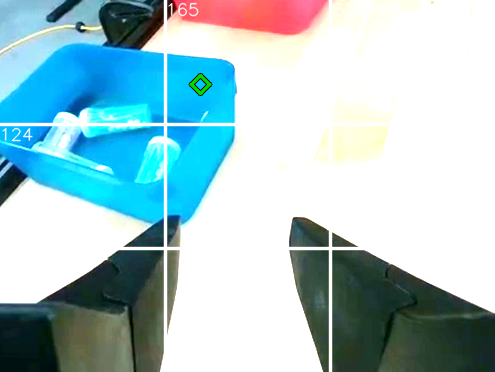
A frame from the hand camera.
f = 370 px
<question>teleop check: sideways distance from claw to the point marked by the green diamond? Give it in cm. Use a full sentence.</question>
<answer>In the left-right direction, the point marked by the green diamond is displaced from the claw by 1.3 cm left.</answer>
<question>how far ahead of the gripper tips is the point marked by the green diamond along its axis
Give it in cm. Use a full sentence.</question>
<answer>Looking down the gripper's axis, the fingertips are behind the point marked by the green diamond by 22.1 cm.</answer>
